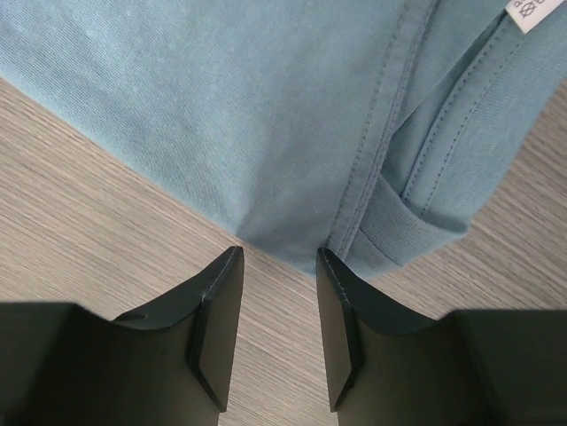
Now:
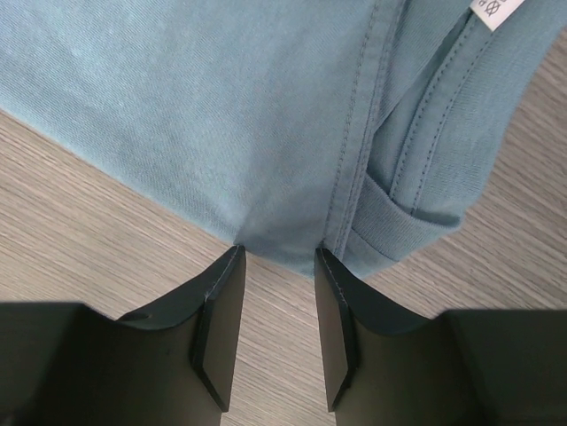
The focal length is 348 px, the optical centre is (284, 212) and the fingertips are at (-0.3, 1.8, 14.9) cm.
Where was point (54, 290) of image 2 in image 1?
[76, 274]
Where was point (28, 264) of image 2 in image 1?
[51, 246]
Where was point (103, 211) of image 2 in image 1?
[129, 194]
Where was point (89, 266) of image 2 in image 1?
[113, 250]
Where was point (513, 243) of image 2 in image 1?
[557, 236]
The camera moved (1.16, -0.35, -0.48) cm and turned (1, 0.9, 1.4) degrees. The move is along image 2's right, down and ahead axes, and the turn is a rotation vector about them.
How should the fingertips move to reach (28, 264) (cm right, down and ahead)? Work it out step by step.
In image 1: (51, 246)
Lens distortion: small
Corrected for the turn = (51, 246) rotated by (-1, -0.9, -1.4) degrees = (44, 258)
Shift in x = 44 - 28 = 16 px
Pixels from centre = 44 - 284 = -240 px
Depth = (focal length * move right - pixels from centre * move ahead) / shift = (348 * 1.16 - (-240) * (-0.48)) / 16 = (403.68 - 115.2) / 16 = 288.48 / 16 = 18.0 cm
Right of the camera ~ -13.4 cm
Down from the camera ~ 2.7 cm
From the fingertips = (right, down, depth) - fingertips = (-13.4, 2.7, 18.0) - (-0.3, 1.8, 14.9) = (-13.1, 0.9, 3.1) cm
Between the fingers? no
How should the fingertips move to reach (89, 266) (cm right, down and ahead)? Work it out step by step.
In image 1: (113, 250)
Lens distortion: small
Corrected for the turn = (113, 250) rotated by (-1, -0.9, -1.4) degrees = (107, 261)
Shift in x = 107 - 89 = 18 px
Pixels from centre = 107 - 284 = -177 px
Depth = (focal length * move right - pixels from centre * move ahead) / shift = (348 * 1.16 - (-177) * (-0.48)) / 18 = (403.68 - 84.96) / 18 = 318.72 / 18 = 17.7 cm
Right of the camera = (x - centre x) * depth / focal length = (89 - 284) * 17.7 / 348 = -9.9 cm
Down from the camera = (y - centre y) * depth / focal length = (266 - 212) * 17.7 / 348 = 2.7 cm
From the fingertips = (right, down, depth) - fingertips = (-9.9, 2.7, 17.7) - (-0.3, 1.8, 14.9) = (-9.6, 0.9, 2.8) cm
Between the fingers? no
